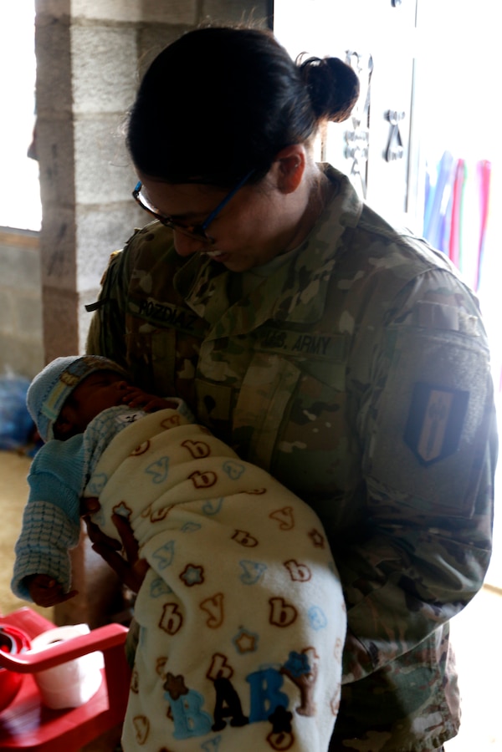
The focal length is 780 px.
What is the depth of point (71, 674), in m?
2.03
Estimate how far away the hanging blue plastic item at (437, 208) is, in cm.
279.1
